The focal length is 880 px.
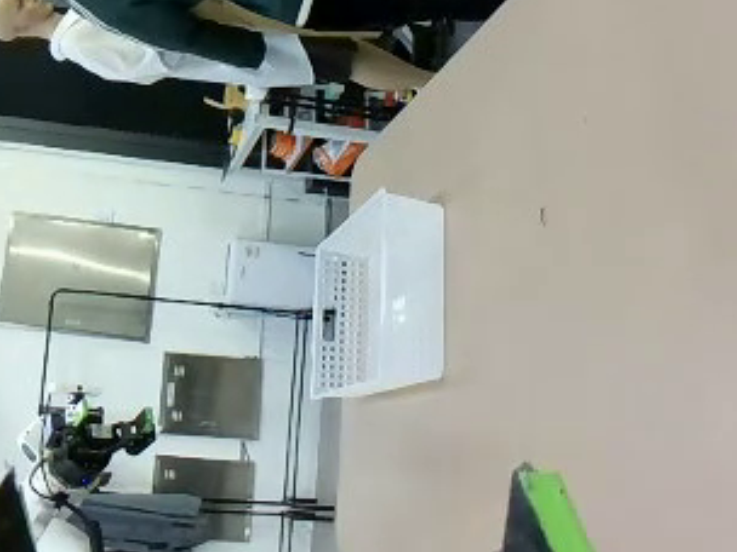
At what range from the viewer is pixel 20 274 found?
4041 mm

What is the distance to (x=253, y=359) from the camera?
4322mm

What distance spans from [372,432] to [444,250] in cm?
30.1

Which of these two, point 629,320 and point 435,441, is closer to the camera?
point 629,320

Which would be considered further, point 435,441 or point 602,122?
point 435,441

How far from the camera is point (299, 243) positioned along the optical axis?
14.916ft

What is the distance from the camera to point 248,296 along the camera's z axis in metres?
4.248

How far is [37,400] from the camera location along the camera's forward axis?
397.3 cm

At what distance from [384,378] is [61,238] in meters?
3.469

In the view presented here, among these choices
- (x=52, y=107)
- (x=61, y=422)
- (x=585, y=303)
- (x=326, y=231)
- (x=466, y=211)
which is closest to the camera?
(x=585, y=303)

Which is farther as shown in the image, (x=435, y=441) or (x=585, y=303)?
(x=435, y=441)

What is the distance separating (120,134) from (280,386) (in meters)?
1.513

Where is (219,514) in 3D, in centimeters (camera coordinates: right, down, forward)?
(-71.0, 117.4, 416.5)

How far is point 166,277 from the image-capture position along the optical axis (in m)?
4.295

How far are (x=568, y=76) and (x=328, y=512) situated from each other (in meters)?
3.797

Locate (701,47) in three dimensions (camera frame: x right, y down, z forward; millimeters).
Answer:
(223, -147, 543)

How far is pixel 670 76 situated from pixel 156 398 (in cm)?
383.5

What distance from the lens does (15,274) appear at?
13.235 ft

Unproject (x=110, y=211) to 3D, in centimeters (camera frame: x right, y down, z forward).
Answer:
(-128.3, -31.4, 425.5)

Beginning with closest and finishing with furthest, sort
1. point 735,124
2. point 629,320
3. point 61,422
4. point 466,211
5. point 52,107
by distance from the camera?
1. point 735,124
2. point 629,320
3. point 466,211
4. point 61,422
5. point 52,107

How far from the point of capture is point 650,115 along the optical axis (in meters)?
0.599

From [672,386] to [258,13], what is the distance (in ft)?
5.995

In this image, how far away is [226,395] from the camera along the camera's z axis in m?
4.243
